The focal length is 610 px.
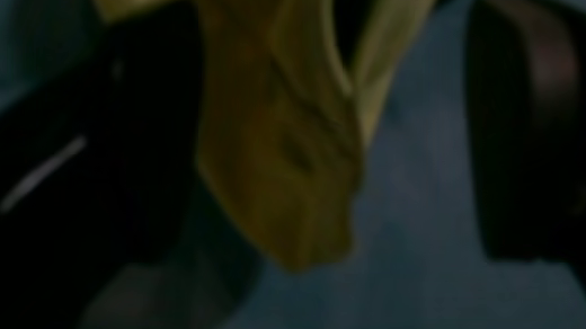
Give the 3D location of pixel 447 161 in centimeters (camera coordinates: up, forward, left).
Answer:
(0.1, 16.4, -4.2)

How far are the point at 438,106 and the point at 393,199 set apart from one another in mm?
28

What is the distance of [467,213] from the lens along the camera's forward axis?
0.17 meters

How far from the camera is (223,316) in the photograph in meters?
0.17

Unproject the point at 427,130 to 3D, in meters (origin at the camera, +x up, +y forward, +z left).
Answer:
(0.009, 0.164, -0.037)

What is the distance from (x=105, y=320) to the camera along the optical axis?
0.578 feet

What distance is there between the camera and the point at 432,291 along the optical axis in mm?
169

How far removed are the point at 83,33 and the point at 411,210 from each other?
0.10 meters

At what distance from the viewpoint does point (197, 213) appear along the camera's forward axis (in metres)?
0.17

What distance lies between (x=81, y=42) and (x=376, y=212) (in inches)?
3.60

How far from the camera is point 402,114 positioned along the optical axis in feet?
0.54

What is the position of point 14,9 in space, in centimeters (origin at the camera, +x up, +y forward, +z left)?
(4.2, 16.8, 7.4)

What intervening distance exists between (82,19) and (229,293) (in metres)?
0.08

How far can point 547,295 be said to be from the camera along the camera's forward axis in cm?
16.6

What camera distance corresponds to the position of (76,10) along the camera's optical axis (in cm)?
16.6

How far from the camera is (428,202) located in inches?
6.54
